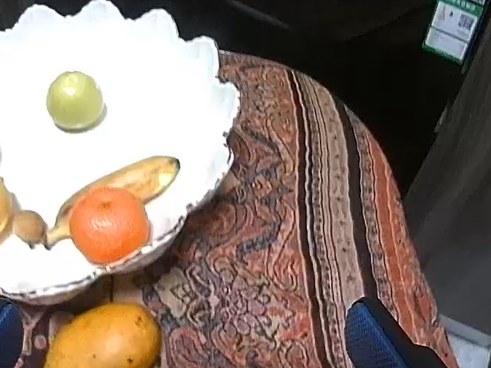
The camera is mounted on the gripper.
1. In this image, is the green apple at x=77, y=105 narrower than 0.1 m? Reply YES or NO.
YES
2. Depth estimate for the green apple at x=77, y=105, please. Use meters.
About 0.335 m.
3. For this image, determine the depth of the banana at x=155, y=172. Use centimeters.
The camera is 29.3 cm from the banana at x=155, y=172.
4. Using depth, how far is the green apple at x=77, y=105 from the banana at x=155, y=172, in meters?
Close to 0.094 m.
